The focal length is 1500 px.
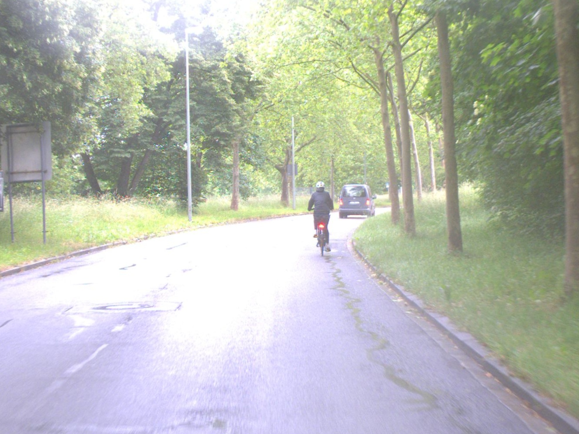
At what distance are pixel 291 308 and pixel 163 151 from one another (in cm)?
6058

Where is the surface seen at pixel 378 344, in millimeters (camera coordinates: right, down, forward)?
(905, 1289, 15296)

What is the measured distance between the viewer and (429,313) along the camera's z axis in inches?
741

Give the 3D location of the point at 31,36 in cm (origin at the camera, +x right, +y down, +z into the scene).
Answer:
(-690, -481, 4000)

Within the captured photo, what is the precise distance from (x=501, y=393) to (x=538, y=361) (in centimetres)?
38

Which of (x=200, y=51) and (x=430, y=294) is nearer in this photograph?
(x=430, y=294)

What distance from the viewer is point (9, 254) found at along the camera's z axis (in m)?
33.4

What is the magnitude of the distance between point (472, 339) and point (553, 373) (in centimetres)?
395

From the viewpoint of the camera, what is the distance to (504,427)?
9905 millimetres

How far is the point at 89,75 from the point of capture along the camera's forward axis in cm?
3850

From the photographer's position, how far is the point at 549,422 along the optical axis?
1025cm

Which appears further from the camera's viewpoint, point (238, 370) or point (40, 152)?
point (40, 152)

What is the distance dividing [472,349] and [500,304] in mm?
2996

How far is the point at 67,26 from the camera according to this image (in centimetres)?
3750

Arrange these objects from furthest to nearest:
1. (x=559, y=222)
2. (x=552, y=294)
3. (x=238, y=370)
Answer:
(x=559, y=222), (x=552, y=294), (x=238, y=370)

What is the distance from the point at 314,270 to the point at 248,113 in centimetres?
4898

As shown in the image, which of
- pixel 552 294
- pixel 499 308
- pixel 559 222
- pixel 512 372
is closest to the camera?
pixel 512 372

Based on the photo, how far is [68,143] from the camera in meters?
39.7

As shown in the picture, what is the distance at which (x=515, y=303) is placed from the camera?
17.8 metres

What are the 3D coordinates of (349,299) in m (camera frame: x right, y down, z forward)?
(0.87, 1.18, 21.70)

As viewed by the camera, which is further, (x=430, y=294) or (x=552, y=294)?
(x=430, y=294)

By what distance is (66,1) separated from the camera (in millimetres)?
36955

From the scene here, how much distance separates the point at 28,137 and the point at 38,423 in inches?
1148
